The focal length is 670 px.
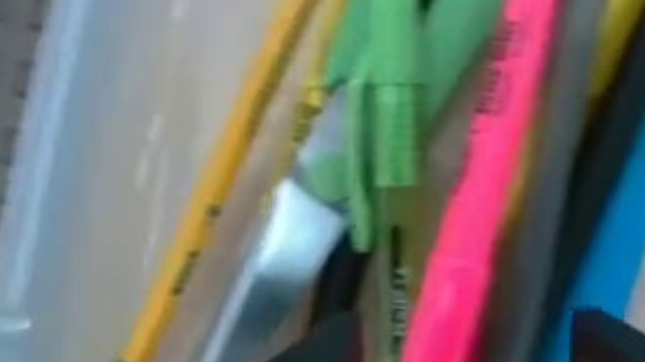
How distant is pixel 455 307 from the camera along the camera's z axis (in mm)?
116

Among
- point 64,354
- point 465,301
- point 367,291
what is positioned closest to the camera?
point 465,301

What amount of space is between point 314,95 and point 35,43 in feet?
0.255

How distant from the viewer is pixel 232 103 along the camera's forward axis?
164 mm

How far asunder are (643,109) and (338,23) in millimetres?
63

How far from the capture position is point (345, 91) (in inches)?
5.30

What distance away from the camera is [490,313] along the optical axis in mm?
119

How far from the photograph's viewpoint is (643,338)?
0.283 ft

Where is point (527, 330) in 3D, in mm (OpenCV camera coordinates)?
(39, 28, 120)

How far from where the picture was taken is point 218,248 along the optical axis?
16.1 centimetres

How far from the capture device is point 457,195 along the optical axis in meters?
0.122

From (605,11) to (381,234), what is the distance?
0.062 metres

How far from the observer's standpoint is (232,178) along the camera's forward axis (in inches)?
6.23

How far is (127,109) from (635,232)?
12.1 centimetres

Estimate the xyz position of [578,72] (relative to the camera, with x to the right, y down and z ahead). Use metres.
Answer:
(0.049, -0.021, 0.122)

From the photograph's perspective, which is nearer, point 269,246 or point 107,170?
point 269,246

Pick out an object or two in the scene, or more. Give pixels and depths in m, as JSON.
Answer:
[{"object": "yellow pencil", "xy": [232, 160], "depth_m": 0.157}, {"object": "pink marker", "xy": [488, 242], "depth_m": 0.117}]

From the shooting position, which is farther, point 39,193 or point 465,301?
point 39,193
